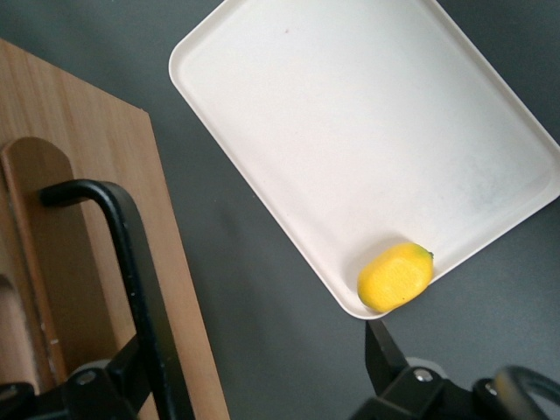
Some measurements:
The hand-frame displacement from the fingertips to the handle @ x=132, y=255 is 4.3 centimetres left, 4.2 centimetres up and 3.4 centimetres back.
